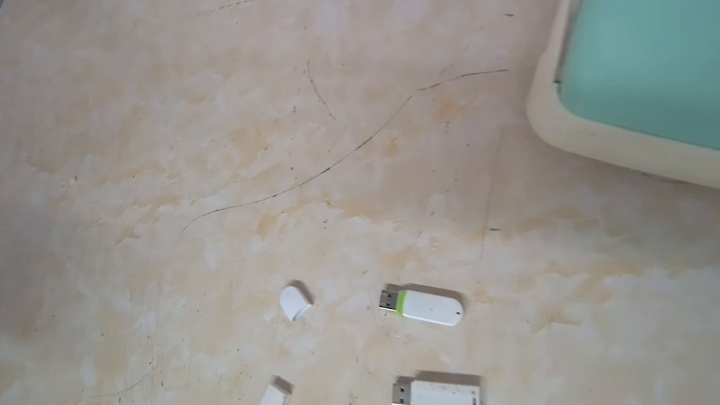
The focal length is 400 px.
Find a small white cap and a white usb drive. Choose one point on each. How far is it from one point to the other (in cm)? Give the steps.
Small white cap: pixel (295, 302), depth ≈ 28.8 cm
White usb drive: pixel (418, 305), depth ≈ 26.2 cm
Difference across the image ≈ 8.6 cm
Depth difference = 28.8 - 26.2 = 2.6 cm
Total distance = √(difference across the image² + depth difference²) = √(8.6² + 2.6²) = 9.0 cm
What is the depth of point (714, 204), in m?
0.233
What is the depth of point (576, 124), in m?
0.233
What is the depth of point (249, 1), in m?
0.384
